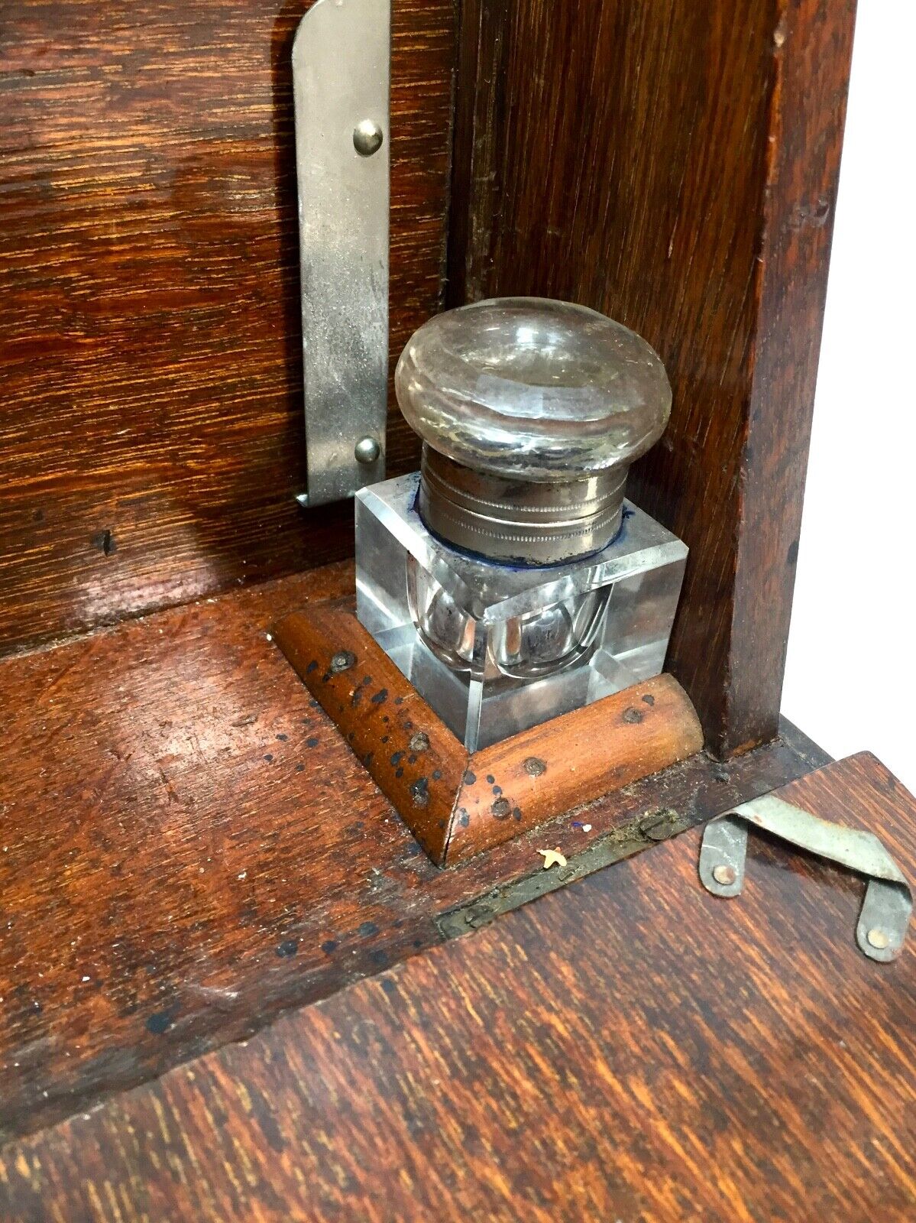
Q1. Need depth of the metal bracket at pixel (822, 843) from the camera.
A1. 239mm

